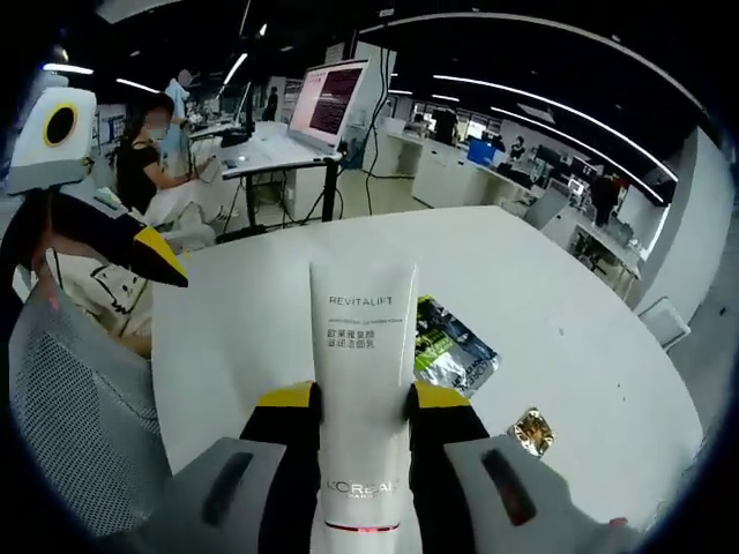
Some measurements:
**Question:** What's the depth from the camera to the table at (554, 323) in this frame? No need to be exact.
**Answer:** 15 in

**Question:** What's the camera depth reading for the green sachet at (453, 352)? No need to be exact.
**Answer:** 11 in

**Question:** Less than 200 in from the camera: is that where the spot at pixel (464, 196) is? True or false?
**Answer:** true

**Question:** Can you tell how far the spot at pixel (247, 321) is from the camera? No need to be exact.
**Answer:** 11 in

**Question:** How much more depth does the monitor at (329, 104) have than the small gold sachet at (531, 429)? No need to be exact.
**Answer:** 11 in

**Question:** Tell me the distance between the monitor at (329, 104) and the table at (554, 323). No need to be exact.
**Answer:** 27 in

